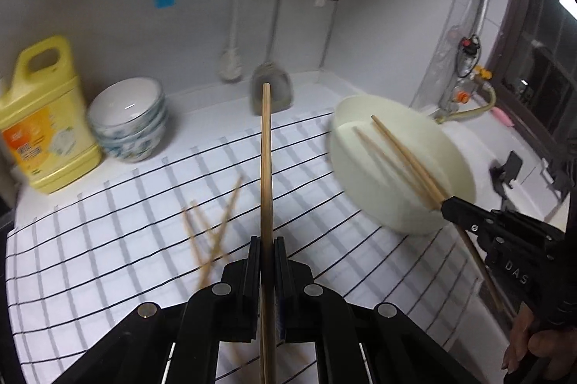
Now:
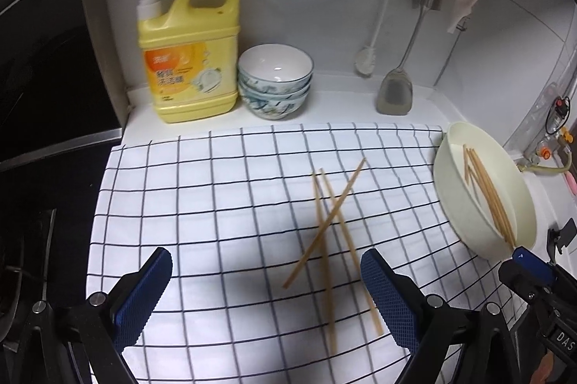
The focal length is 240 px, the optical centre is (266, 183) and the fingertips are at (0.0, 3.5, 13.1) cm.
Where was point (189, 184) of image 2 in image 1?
[72, 255]
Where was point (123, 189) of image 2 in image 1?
[23, 274]
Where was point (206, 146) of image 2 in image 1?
[79, 211]
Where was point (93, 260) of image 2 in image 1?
[20, 350]
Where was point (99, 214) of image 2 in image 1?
[12, 305]
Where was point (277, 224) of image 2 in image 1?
[157, 276]
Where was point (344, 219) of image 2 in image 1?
[227, 251]
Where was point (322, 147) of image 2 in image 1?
[192, 176]
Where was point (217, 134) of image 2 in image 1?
[86, 195]
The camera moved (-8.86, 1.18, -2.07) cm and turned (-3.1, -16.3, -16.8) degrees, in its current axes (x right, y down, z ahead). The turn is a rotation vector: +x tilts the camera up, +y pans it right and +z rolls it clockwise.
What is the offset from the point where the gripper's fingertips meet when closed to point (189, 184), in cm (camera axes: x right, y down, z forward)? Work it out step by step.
In image 1: (72, 255)
Lens distortion: too large to triangulate
Depth ≈ 30.5 cm
Right of the camera ≈ -10.1 cm
Down from the camera ≈ 0.1 cm
Offset = (right, down, depth) − fingertips = (-10.1, 0.1, 30.5) − (0.0, 3.5, 13.1) = (-10.1, -3.4, 17.4) cm
Between the fingers? no
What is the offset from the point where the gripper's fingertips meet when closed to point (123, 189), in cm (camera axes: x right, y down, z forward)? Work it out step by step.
In image 1: (23, 274)
Lens distortion: too large to triangulate
Depth ≈ 28.4 cm
Right of the camera ≈ -19.5 cm
Down from the camera ≈ 0.8 cm
Offset = (right, down, depth) − fingertips = (-19.5, 0.8, 28.4) − (0.0, 3.5, 13.1) = (-19.5, -2.7, 15.3) cm
Between the fingers? no
